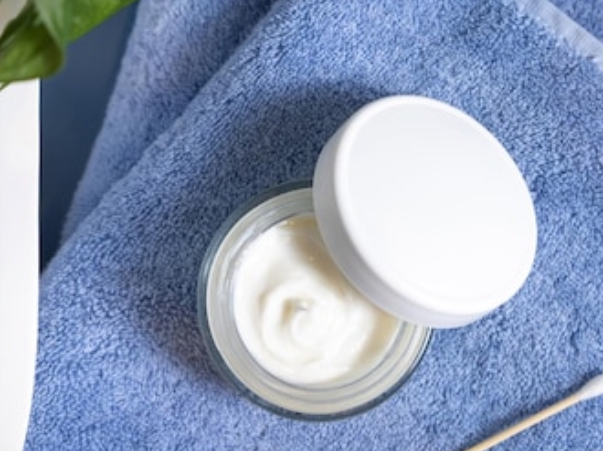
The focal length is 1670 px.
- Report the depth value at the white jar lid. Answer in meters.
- 0.476 meters
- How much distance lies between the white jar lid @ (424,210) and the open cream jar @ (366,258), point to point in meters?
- 0.027 meters
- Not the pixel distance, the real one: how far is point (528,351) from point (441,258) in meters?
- 0.061 meters
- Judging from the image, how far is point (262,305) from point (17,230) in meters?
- 0.078 meters
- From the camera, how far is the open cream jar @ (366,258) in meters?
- 0.459 meters
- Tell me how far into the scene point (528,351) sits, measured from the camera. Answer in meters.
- 0.510 meters
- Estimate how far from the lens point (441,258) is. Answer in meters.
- 0.469 meters
